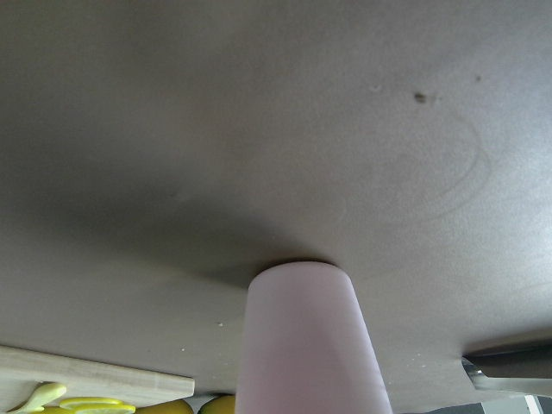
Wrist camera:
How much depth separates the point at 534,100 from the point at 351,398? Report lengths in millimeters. 35 millimeters
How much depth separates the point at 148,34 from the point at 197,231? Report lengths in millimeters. 79 millimeters
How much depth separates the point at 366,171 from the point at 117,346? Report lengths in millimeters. 160 millimeters
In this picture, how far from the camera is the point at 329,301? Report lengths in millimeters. 193 millimeters
